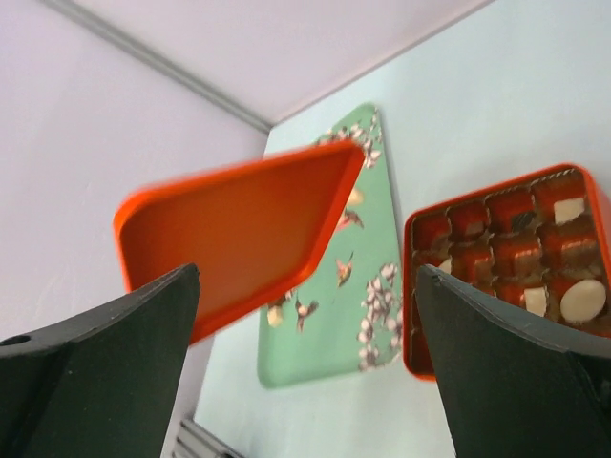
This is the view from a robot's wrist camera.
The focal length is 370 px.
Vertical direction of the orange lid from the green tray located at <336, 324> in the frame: up
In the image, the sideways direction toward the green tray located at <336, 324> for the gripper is right.
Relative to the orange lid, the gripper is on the right.
